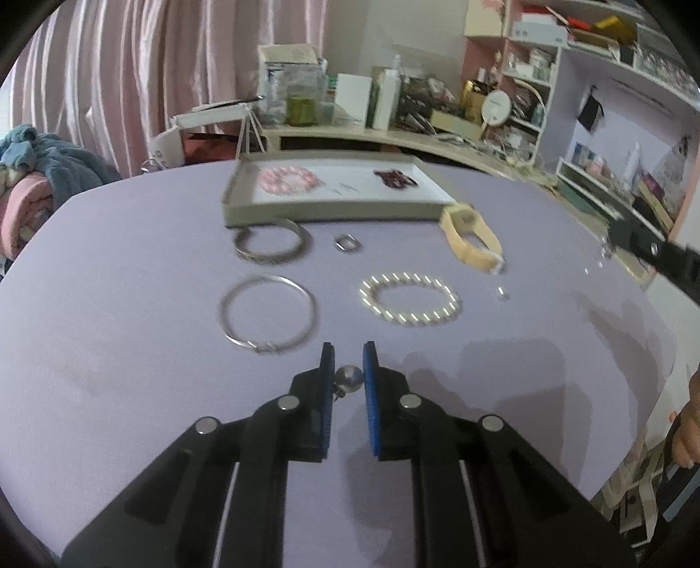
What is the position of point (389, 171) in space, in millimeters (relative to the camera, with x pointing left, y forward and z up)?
(-67, 419, 191)

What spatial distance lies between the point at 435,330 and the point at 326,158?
34.5cm

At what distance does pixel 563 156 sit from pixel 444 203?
3.272ft

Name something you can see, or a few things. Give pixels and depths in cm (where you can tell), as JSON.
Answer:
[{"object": "thin silver bangle", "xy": [268, 313]}, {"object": "ring", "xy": [347, 243]}, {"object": "loose pearl", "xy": [503, 293], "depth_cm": 22.8}, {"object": "pearl earring", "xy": [349, 378], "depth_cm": 11.1}, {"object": "dark red bracelet", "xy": [396, 178]}, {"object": "grey tray", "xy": [333, 212], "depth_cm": 27.7}]

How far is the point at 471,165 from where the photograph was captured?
0.736 m

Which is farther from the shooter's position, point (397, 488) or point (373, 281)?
point (373, 281)

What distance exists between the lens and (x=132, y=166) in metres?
0.781

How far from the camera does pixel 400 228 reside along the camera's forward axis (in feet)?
0.968

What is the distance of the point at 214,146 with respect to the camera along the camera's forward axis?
2.282 feet

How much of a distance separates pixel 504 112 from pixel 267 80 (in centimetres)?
88.6

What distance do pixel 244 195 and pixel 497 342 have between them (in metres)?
0.325

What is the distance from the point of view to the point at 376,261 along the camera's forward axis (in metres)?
0.247

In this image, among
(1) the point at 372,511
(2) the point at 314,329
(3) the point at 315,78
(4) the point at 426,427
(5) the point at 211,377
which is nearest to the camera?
(4) the point at 426,427

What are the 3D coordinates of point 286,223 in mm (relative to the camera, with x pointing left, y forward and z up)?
(64, 266, 64)

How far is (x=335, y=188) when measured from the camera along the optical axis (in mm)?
352

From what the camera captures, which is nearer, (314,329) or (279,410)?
(279,410)

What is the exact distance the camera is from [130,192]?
13.03 inches

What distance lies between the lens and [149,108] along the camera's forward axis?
0.645 m
